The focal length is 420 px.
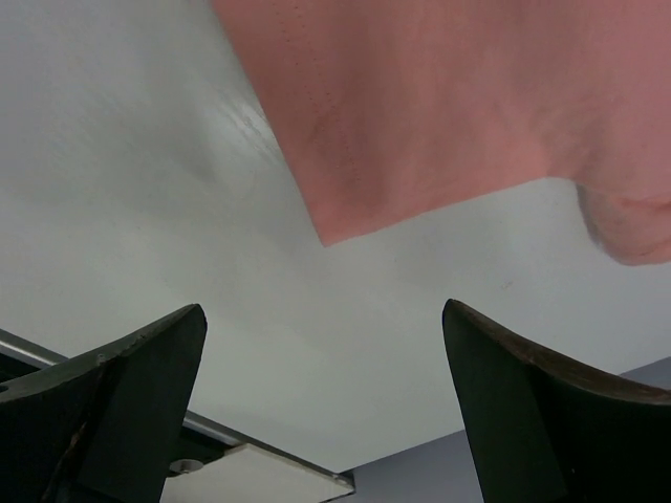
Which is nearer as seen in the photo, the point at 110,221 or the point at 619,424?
the point at 619,424

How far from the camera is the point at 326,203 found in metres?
0.185

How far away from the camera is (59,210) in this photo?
0.172 meters

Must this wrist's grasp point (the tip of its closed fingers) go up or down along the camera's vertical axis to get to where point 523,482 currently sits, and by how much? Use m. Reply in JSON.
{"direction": "down", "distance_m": 0.028}

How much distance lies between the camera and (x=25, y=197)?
16.5 cm

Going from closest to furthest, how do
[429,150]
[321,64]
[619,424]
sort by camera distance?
1. [619,424]
2. [321,64]
3. [429,150]

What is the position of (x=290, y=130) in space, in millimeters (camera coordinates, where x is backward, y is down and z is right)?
(-157, -47, -18)

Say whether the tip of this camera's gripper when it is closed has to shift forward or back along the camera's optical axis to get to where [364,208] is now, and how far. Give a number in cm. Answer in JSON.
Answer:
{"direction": "forward", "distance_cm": 3.9}

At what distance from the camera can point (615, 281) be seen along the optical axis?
10.21 inches

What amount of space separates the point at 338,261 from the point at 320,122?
7.8 centimetres

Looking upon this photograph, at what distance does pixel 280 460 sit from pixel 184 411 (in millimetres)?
290

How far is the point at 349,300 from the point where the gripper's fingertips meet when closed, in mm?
89

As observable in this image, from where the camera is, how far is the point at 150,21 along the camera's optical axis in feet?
0.415

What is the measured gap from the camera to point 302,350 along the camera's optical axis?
268 mm

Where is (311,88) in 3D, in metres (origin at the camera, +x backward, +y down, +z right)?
(-0.147, -0.059, -0.009)

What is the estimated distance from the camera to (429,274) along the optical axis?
229 millimetres

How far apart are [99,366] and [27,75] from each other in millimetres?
106

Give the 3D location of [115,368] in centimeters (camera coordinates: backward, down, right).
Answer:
(-9.0, 2.5, -4.8)

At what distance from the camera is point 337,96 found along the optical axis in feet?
0.492

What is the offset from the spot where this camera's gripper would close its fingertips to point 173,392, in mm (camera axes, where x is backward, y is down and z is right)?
(29, 21, -42)

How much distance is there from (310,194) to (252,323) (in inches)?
3.88

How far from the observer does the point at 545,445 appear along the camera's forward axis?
76 millimetres

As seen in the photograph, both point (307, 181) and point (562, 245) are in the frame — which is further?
point (562, 245)

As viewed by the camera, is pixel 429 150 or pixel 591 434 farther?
pixel 429 150

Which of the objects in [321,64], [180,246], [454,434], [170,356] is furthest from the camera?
[454,434]

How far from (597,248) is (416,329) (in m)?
0.114
